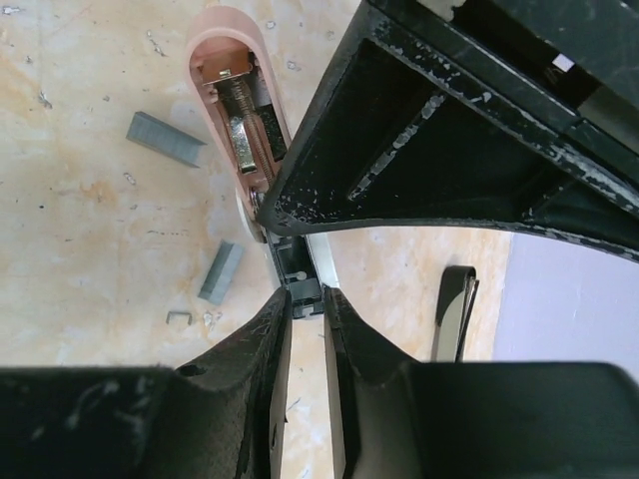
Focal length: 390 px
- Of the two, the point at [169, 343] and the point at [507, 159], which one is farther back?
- The point at [169, 343]
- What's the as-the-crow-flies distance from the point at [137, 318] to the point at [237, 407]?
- About 0.167 m
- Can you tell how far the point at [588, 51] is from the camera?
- About 0.068 m
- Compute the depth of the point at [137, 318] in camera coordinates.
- About 0.191 m
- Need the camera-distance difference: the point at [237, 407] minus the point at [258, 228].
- About -0.099 m
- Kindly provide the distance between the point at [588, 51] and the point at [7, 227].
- About 0.190 m
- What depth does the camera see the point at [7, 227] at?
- About 0.150 m
